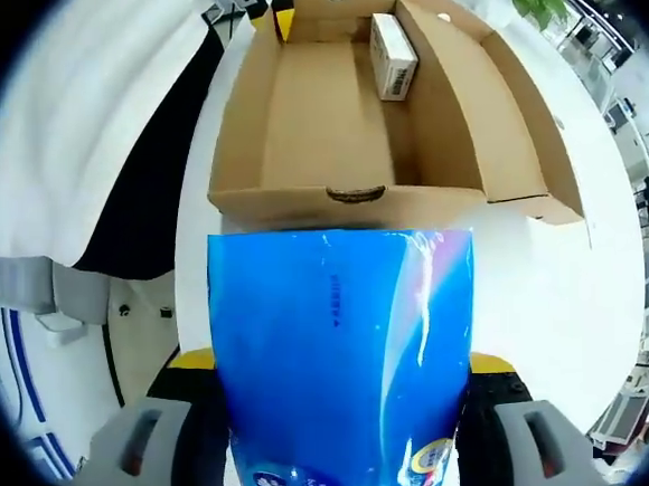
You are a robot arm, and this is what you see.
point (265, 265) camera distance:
72 millimeters.
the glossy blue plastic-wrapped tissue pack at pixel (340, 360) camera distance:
63 millimeters.
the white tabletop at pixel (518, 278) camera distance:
187 millimeters.
